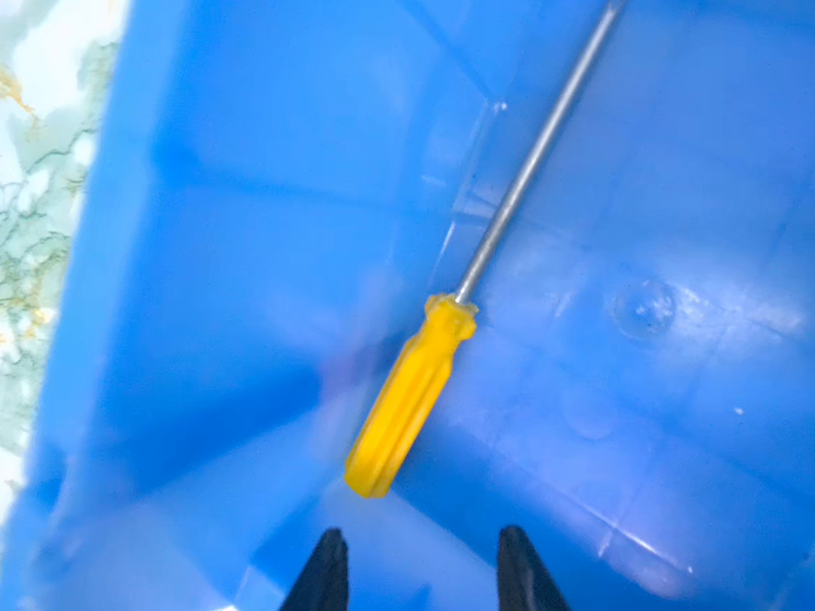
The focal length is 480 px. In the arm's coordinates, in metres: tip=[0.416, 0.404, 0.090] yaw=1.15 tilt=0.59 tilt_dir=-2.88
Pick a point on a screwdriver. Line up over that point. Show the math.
Screwdriver: at (412, 395)
Where the gripper would land: (487, 437)
Error right in the image: about -0.020 m
Error up in the image: about 0.016 m
Image right, in the arm's axes = (cos(yaw), sin(yaw)) = (cos(1.15), sin(1.15)) = (0.408, 0.913)
Image up, in the arm's axes = (-sin(yaw), cos(yaw)) = (-0.913, 0.408)
Move = error right * image right + error up * image up = -0.020 * (0.408, 0.913) + 0.016 * (-0.913, 0.408) = (-0.023, -0.012) m
New position = tip + move = (0.416, 0.404) + (-0.023, -0.012) = (0.393, 0.392) m
Distance to move = sqrt((-0.023)^2 + (-0.012)^2) = 0.026 m
Lined up before the move (within 0.02 m)? 0.026 >= 0.02, so no
